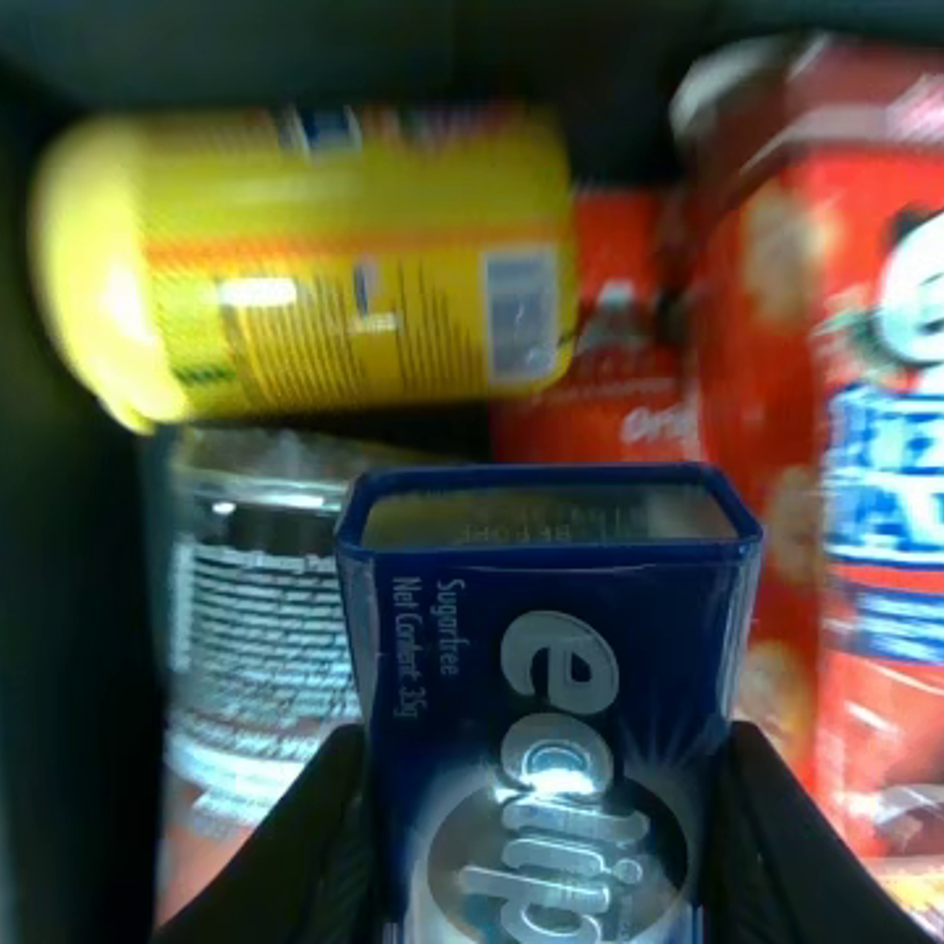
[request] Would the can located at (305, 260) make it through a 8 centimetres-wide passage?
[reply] yes
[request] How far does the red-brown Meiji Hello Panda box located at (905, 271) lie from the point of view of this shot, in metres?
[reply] ~0.130 metres
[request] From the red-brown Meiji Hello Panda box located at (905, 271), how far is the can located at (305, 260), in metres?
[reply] ~0.097 metres
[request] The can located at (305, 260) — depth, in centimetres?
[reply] ~14.5 centimetres
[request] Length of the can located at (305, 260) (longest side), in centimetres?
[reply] ~9.1 centimetres
